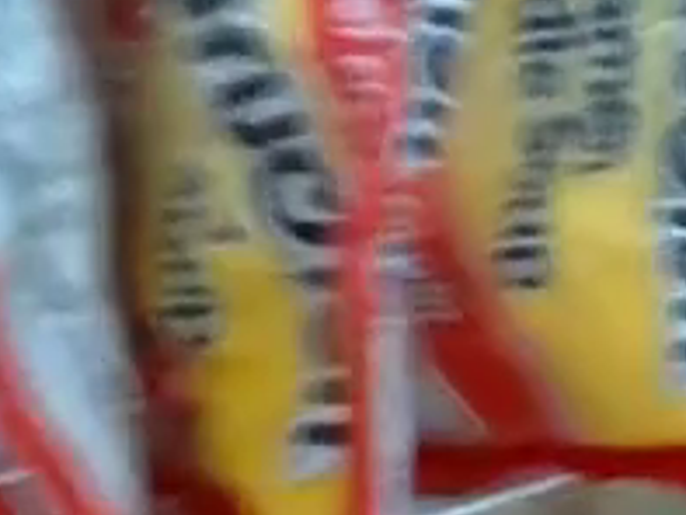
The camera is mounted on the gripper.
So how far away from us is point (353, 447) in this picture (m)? 0.140
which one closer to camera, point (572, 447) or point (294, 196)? point (294, 196)
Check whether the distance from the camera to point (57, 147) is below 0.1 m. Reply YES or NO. NO.
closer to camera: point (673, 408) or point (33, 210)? point (33, 210)
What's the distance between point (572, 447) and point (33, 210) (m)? 0.083
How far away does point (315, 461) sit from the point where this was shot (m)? 0.141
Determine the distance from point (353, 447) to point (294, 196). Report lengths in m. 0.031
